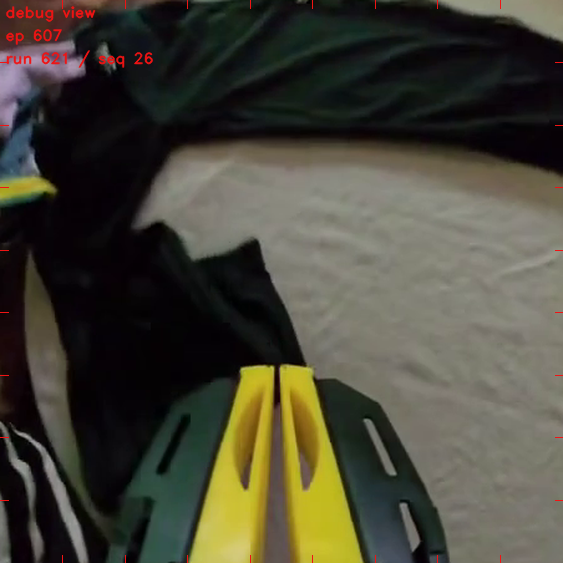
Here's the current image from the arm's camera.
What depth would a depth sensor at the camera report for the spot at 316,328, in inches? Approximately 11.1 in
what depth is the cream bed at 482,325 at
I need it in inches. Approximately 9.4 in
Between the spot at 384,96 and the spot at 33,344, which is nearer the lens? The spot at 384,96
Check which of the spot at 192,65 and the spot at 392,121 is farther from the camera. The spot at 192,65
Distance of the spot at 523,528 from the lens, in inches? Approximately 6.7 in
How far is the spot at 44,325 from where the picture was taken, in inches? Approximately 16.0 in
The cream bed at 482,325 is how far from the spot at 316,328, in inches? Approximately 5.2 in
